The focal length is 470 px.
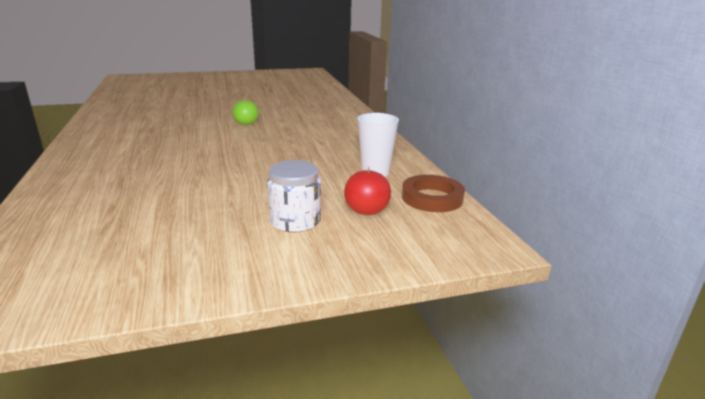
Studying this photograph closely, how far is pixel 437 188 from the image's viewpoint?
3.007 ft

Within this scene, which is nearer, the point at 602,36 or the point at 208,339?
the point at 602,36

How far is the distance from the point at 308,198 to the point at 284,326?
4.308 feet

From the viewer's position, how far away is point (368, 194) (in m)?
0.775

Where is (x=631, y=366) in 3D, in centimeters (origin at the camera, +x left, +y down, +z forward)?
(-55.7, 33.3, 94.9)

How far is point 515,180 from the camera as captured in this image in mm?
1263

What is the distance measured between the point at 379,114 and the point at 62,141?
747 mm

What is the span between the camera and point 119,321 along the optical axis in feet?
1.852

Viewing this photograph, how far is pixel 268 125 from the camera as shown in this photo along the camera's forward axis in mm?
1265

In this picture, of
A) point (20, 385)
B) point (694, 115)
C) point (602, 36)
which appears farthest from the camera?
point (20, 385)

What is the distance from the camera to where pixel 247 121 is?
1236 mm

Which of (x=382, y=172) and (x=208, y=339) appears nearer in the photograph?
(x=382, y=172)

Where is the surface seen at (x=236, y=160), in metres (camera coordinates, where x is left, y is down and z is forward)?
(0.252, -0.084, 1.031)

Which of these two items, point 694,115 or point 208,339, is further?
point 208,339

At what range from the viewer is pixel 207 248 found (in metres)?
0.712

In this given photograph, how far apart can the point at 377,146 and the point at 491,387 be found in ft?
3.199

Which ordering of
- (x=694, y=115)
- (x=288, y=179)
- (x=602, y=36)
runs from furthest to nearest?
1. (x=602, y=36)
2. (x=694, y=115)
3. (x=288, y=179)

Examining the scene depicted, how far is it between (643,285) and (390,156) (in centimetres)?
54.0

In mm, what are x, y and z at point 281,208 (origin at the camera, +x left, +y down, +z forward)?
(111, 14, 739)

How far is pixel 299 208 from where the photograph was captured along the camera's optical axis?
0.737m

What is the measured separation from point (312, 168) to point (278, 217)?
9.4 cm

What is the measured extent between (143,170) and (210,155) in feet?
0.485

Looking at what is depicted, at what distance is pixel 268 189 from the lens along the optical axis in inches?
29.35
